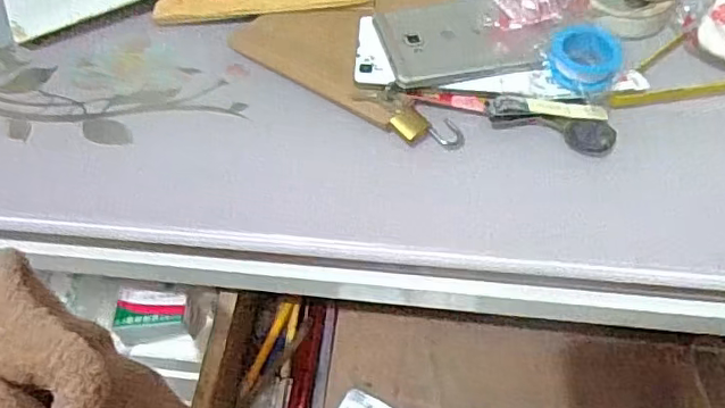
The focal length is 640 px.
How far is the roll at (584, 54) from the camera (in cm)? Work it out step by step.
Edges: (545, 58), (623, 58)
Real span ~ 5.0 cm
Span in the image = 623 - 545 = 78 px
Distance = focal length * real span / span in the image = 640 * 5.0 / 78 = 41.0 cm
